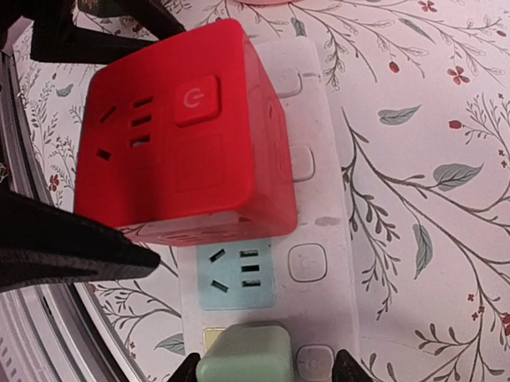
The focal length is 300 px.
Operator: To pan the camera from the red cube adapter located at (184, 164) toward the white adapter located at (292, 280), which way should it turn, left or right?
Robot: Right.
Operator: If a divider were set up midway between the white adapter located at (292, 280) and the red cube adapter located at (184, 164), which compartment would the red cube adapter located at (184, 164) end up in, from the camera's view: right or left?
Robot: Left.
